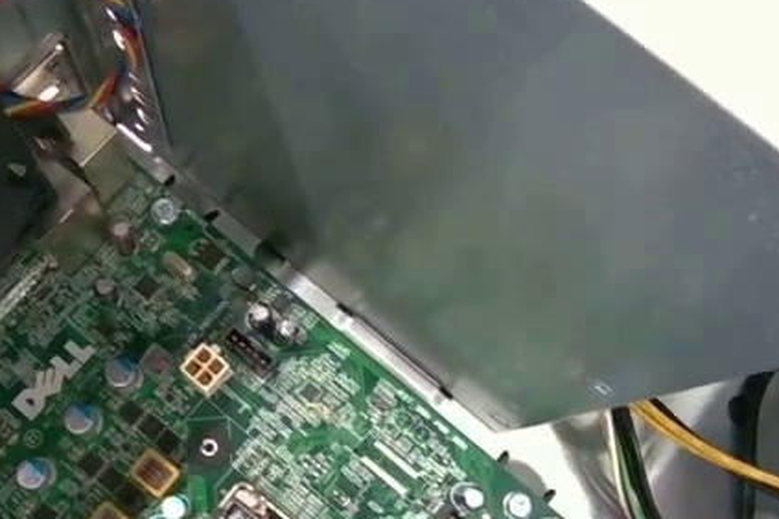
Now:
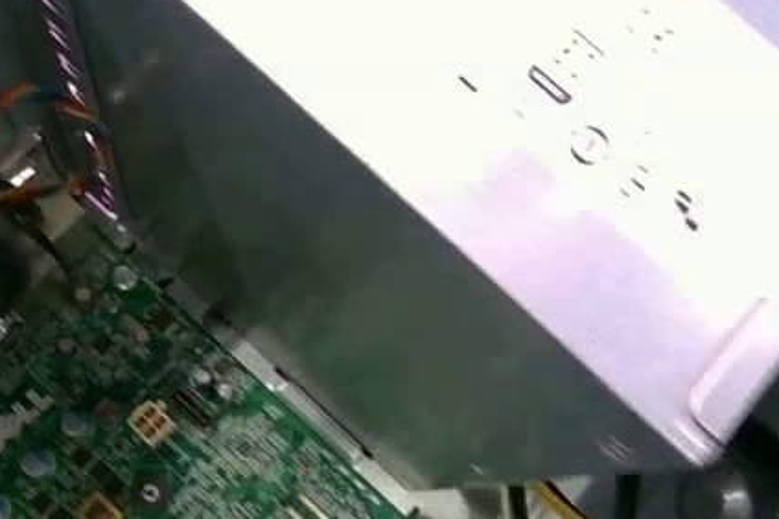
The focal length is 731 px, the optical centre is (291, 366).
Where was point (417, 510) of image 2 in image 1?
[506, 454]
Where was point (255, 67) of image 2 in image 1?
out of view
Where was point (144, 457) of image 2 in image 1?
[199, 408]
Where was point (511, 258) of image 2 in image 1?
[712, 47]
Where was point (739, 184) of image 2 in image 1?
out of view
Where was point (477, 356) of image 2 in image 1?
[636, 216]
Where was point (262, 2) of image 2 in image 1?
out of view
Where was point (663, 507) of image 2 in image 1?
out of view
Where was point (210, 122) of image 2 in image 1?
out of view
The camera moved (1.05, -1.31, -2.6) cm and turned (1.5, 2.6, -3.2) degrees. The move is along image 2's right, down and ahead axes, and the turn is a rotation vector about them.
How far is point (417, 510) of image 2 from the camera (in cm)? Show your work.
Same point in image 1: (506, 454)
Lens distortion: small
With the camera's turn undone = (506, 454) rotated by (-1.5, -2.6, 3.2) degrees = (465, 483)
Disparity in x = 465 − 417 = 48 px
Pixels from centre = 465 − 291 = 174 px
Depth = (focal length × move right − pixels from centre × move ahead) ÷ disparity = (731 × 1.05 − 174 × (-2.6)) ÷ 48 = (767.55 − (-452.4)) ÷ 48 = 1219.95 ÷ 48 = 25.4 cm
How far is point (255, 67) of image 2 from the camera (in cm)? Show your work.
Same point in image 1: out of view, so can't triangulate
Depth by eye ≈ 10.5 cm
